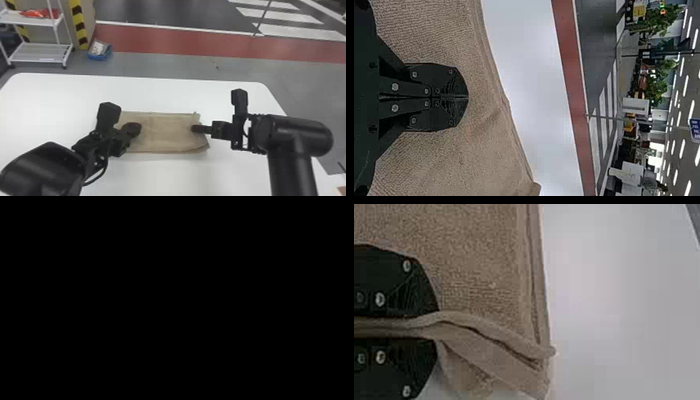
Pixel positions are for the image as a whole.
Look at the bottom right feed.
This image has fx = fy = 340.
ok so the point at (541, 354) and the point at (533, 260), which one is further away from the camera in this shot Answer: the point at (533, 260)
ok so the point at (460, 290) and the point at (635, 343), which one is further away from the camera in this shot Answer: the point at (635, 343)
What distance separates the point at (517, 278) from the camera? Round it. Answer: 0.26 m
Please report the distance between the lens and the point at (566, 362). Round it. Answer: 0.26 m
